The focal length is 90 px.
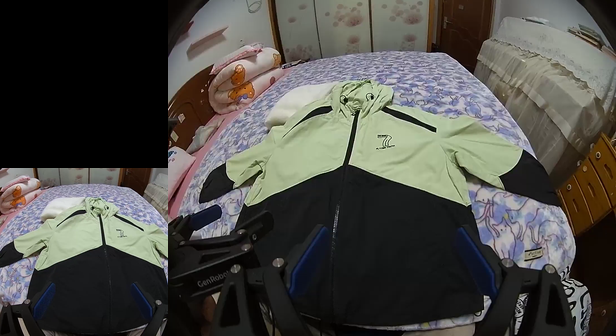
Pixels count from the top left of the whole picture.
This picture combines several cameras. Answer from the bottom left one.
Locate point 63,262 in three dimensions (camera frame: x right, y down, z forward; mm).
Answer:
(-79, 39, 328)

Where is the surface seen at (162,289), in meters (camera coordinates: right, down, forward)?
(0.309, 0.145, 0.228)

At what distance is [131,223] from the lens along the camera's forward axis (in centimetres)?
45.2

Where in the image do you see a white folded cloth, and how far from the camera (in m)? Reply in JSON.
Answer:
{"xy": [60, 208], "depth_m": 0.506}

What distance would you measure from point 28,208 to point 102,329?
1089mm

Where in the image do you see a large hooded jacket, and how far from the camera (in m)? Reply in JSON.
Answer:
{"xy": [81, 240], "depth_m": 0.390}

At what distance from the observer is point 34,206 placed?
73.7 centimetres

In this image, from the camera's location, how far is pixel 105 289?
0.261 meters

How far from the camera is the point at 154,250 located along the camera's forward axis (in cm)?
33.3

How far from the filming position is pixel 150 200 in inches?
44.16

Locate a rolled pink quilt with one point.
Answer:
(17,195)

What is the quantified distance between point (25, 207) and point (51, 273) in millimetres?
877

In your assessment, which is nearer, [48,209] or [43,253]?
[43,253]

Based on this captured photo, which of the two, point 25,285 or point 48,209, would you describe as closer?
point 25,285

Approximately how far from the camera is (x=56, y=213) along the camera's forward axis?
48.9 cm

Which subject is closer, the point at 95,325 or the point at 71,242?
the point at 95,325

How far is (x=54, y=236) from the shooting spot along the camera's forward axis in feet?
1.278

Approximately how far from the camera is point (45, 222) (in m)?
0.475

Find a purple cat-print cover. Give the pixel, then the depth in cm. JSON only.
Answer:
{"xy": [143, 207], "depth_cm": 62.2}

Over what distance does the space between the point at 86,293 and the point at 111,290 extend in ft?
0.263

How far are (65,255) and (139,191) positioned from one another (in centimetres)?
313.6
